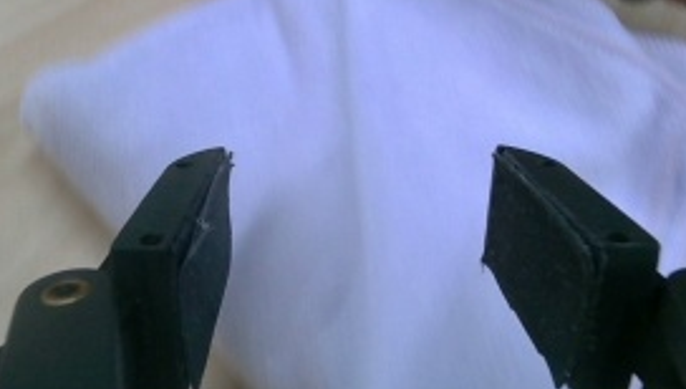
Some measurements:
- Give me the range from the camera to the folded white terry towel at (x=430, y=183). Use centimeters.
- Depth: 20 cm.
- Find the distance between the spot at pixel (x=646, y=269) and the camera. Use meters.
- Estimated at 0.07 m.
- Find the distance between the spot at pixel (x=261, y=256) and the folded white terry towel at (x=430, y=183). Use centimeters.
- It comes to 7 cm.
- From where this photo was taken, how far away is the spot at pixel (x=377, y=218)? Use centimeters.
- The camera is 18 cm from the spot at pixel (x=377, y=218).
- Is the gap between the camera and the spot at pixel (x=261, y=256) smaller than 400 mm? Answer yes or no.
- Yes.
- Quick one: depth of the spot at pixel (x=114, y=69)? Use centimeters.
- 19 cm, roughly.
